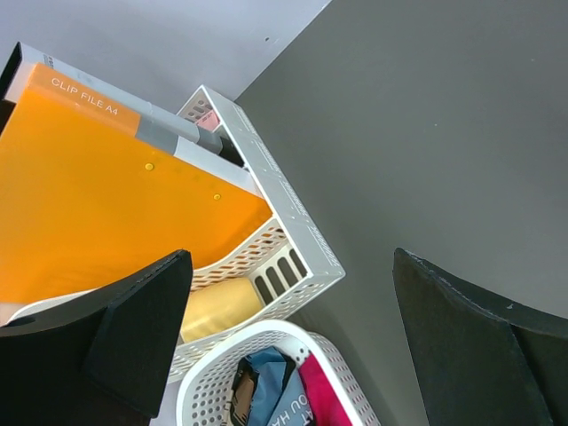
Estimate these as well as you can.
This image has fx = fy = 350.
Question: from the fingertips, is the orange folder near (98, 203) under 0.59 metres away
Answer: yes

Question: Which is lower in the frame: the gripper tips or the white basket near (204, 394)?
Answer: the white basket near (204, 394)

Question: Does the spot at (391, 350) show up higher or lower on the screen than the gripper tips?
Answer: lower

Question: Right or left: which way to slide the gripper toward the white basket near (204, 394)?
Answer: left

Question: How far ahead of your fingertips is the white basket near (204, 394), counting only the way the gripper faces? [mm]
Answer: approx. 28 millimetres

